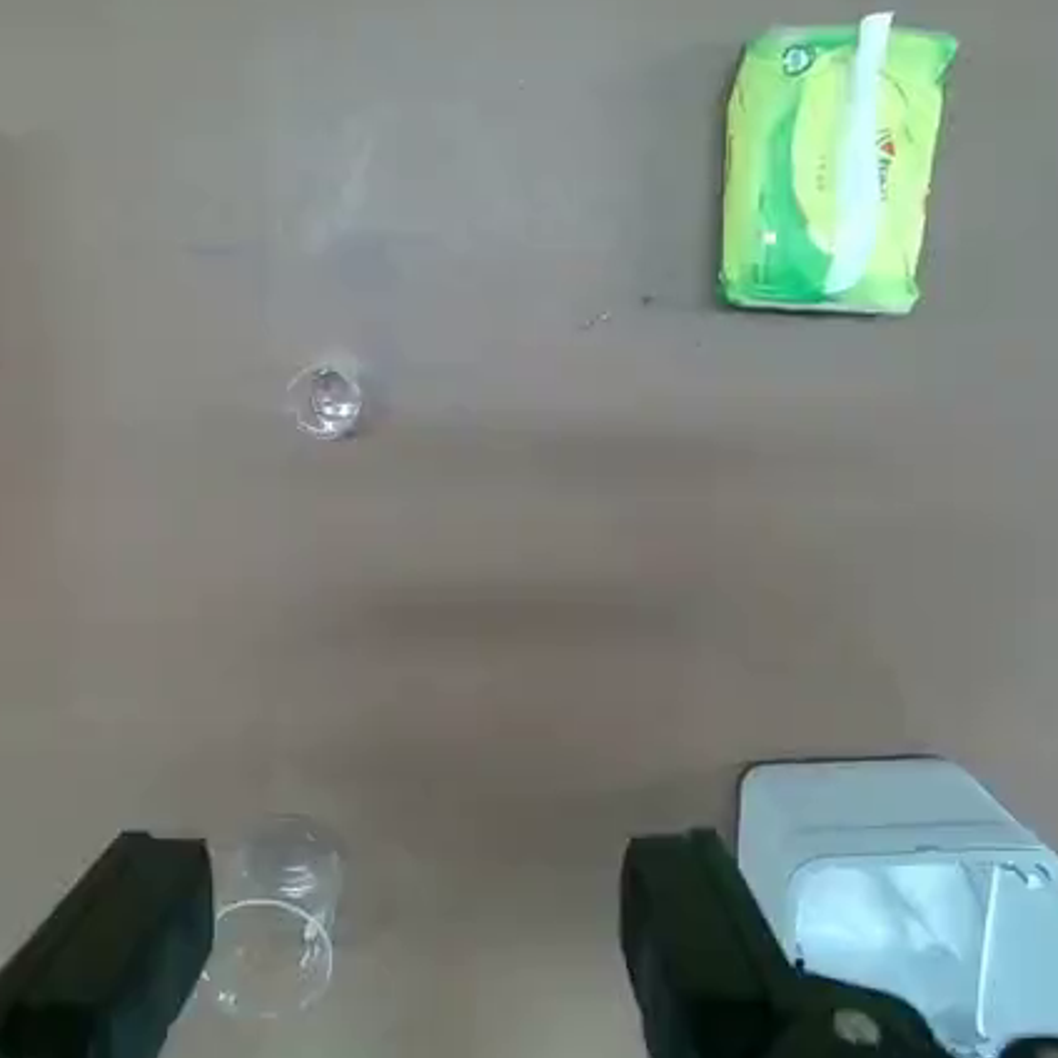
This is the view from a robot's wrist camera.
To grasp the yellow-green tissue pack, what opening width is needed?
About 9.9 centimeters.
Please report the distance between the lens and the yellow-green tissue pack.
About 45.1 centimeters.
